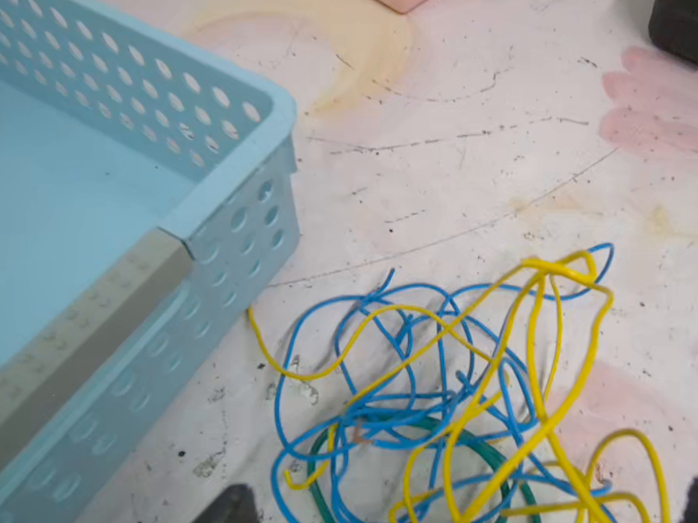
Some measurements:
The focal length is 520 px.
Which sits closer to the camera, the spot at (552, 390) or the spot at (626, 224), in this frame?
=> the spot at (552, 390)
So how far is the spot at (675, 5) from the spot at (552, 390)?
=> 9.8 inches
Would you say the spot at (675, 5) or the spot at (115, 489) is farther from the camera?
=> the spot at (675, 5)
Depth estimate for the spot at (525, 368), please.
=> 8.6 inches
